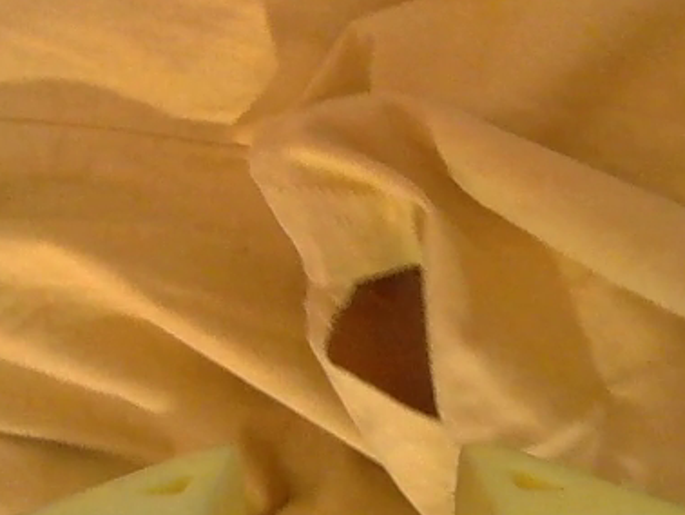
Is the cloth seen at x=343, y=131 within a radius of 20 cm around the gripper fingertips?
yes
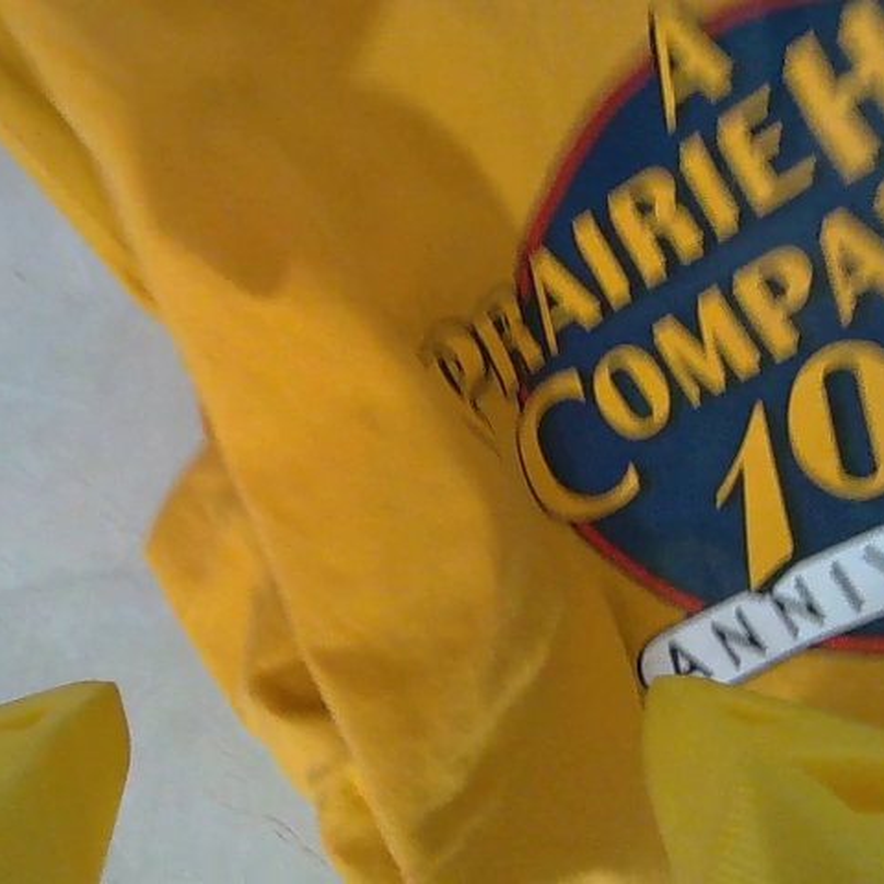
Is the t-shirt seen at x=560, y=302 within a radius of 32 cm around the gripper fingertips?
yes
